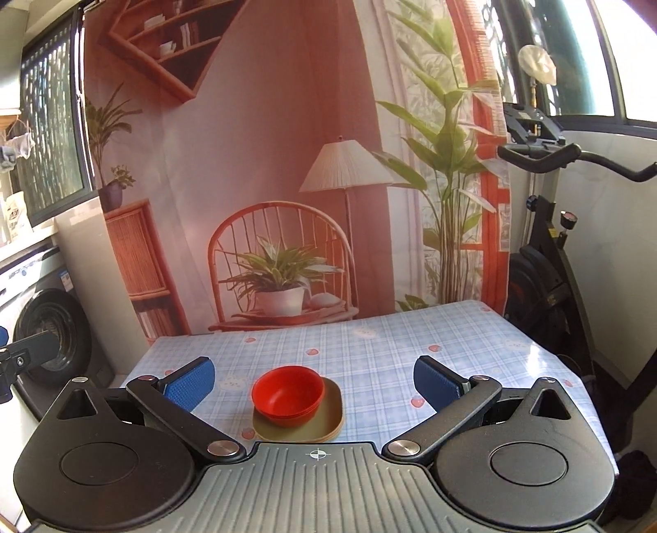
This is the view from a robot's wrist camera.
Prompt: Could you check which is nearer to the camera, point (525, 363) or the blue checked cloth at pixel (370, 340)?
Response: point (525, 363)

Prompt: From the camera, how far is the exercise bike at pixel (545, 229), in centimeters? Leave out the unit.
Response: 72.0

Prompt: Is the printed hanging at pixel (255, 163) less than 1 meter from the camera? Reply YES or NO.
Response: YES

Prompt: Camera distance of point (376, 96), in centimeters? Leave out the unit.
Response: 65.1

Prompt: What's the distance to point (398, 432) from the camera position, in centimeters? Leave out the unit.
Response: 43.4

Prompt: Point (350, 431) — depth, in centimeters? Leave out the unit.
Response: 45.5

